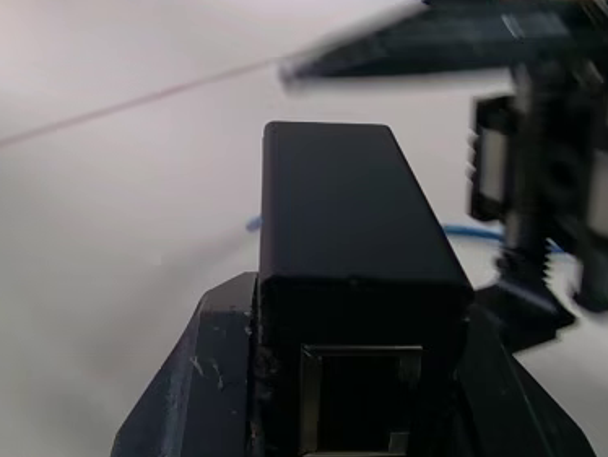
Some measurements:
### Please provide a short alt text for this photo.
Close-up of dark mechanical parts in front of a pale surface.

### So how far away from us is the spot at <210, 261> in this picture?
About 26.5 centimeters from the camera.

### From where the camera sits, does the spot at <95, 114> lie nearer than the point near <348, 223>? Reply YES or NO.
NO

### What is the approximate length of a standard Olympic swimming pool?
A standard Olympic swimming pool is 50 metres long.

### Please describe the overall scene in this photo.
A dark, block-shaped piece with a rectangular recess in its front occupies the centre of the view, with angled dark parts on either side of it. Blurred dark mechanical parts, one of them tapering to a point, appear at the upper right. Behind them is a pale surface with a blue, cable-like strand and a thin reddish line.

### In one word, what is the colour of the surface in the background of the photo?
White.

